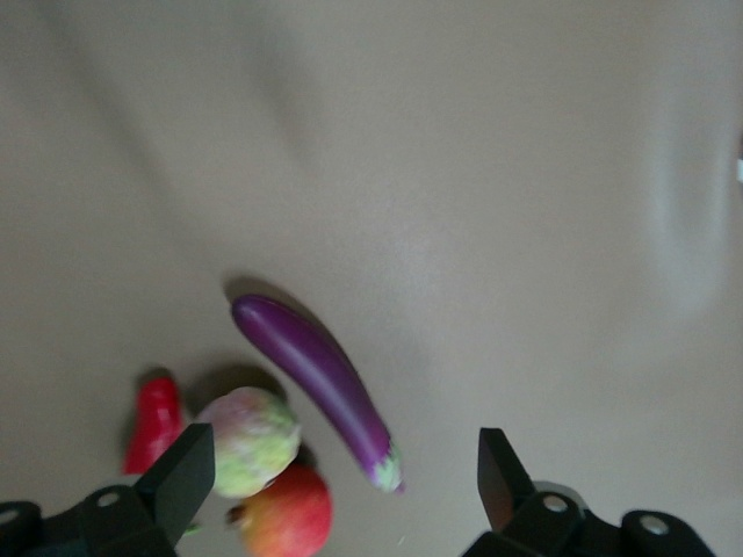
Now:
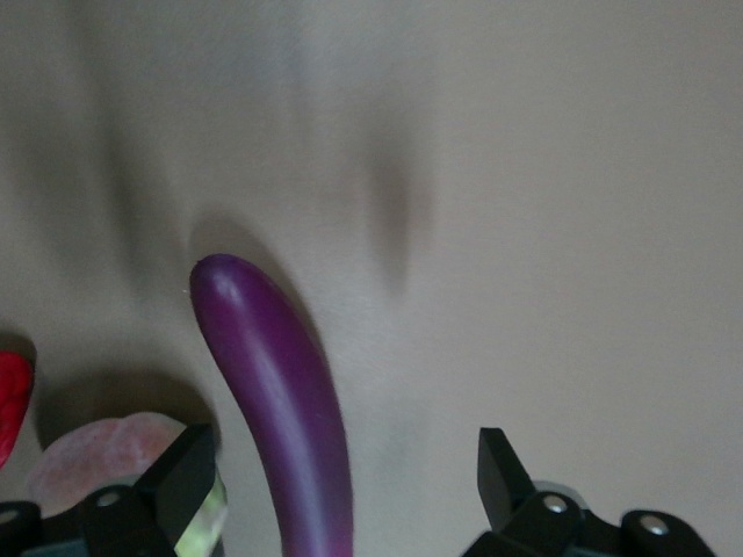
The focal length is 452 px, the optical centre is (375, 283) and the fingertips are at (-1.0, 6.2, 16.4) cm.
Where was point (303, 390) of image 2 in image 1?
[324, 363]
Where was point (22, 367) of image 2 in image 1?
[169, 383]
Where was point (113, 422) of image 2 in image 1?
[222, 398]
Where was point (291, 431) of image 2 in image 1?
[325, 386]
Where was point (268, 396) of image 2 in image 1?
[302, 369]
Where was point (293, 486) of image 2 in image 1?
[337, 415]
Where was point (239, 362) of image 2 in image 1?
[276, 352]
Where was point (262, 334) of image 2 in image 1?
[282, 334]
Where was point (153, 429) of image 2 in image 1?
[244, 396]
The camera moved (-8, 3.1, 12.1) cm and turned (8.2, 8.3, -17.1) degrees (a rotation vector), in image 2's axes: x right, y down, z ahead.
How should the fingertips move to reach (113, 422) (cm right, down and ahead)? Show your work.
Match in image 1: (222, 398)
Lens distortion: small, but the shift is too small to rely on once the turn is undone
Depth by eye ≈ 18.6 cm
Right of the camera = (x − centre x) × depth ÷ focal length = (113 − 375) × 18.6 ÷ 452 = -10.8 cm
Down from the camera = (y − centre y) × depth ÷ focal length = (422 − 283) × 18.6 ÷ 452 = 5.7 cm
Offset = (right, down, depth) − fingertips = (-10.8, 5.7, 18.6) − (-1.0, 6.2, 16.4) = (-9.8, -0.5, 2.2) cm
Would closing now pinch that exact spot? no
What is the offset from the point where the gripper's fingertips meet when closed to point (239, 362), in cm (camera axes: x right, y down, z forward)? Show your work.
Match in image 1: (276, 352)
Lens distortion: small
Without the rotation = (276, 352) rotated by (-8.2, -8.3, 17.1) degrees = (174, 379)
Disparity in x = 174 − 239 = -65 px
Pixels from centre = 174 − 375 = -201 px
Depth = (focal length × move right − pixels from centre × move ahead) ÷ disparity = (452 × (-8) − (-201) × 12.1) ÷ (-65) = (-3616 − (-2432.1)) ÷ (-65) = -1183.9 ÷ (-65) = 18.2 cm
Right of the camera = (x − centre x) × depth ÷ focal length = (239 − 375) × 18.2 ÷ 452 = -5.5 cm
Down from the camera = (y − centre y) × depth ÷ focal length = (362 − 283) × 18.2 ÷ 452 = 3.2 cm
Offset = (right, down, depth) − fingertips = (-5.5, 3.2, 18.2) − (-1.0, 6.2, 16.4) = (-4.5, -3.0, 1.8) cm
Would closing now pinch that exact spot? no
